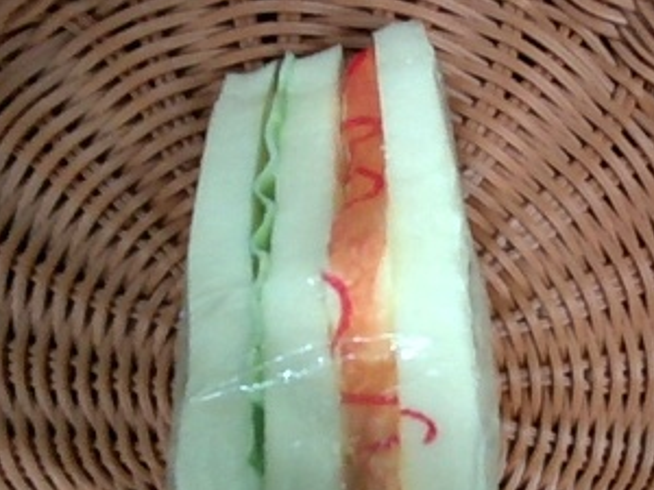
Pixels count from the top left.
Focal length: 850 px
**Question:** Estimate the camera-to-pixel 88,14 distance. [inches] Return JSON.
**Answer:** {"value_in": 8.0}

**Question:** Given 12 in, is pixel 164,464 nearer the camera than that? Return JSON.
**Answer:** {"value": true}

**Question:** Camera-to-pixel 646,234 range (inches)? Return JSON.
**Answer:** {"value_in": 7.8}

